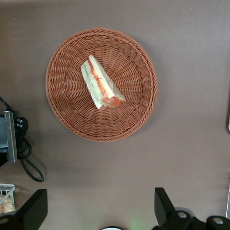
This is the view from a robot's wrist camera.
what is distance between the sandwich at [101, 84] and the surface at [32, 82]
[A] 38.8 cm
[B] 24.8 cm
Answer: B
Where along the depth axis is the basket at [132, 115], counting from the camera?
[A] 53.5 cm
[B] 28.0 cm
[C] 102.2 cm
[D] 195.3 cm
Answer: A
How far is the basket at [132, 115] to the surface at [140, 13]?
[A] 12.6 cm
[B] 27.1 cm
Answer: B
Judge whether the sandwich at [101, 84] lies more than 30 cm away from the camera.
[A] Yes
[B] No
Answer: A
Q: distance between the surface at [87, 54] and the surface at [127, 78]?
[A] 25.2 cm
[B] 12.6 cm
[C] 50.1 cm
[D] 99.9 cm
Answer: B
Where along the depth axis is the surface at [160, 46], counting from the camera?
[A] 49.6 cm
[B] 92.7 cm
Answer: A
